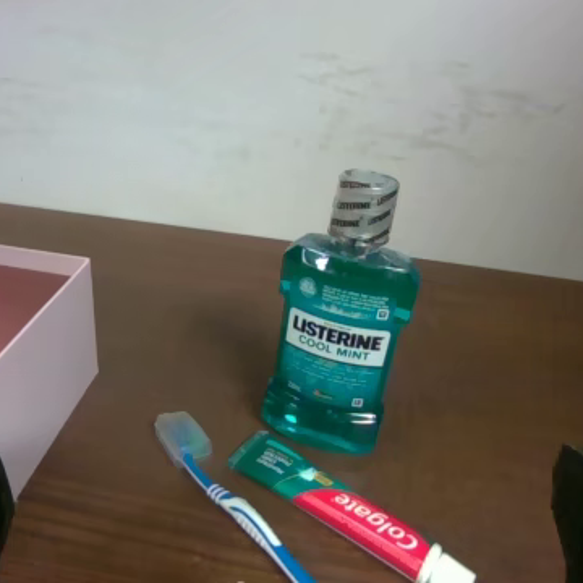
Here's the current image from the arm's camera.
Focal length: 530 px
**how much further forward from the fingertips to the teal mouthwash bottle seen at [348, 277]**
18.3 cm

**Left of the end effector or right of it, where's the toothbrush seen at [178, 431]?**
left

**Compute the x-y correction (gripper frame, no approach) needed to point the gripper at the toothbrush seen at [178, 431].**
5.3 cm left, 14.6 cm down

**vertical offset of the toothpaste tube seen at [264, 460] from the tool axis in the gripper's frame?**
15.1 cm down

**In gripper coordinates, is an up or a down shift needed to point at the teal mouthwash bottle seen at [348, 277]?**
down

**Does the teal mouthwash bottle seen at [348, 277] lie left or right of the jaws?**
right

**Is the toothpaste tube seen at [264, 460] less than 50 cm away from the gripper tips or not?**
yes

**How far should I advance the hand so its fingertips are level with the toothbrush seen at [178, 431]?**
19.0 cm

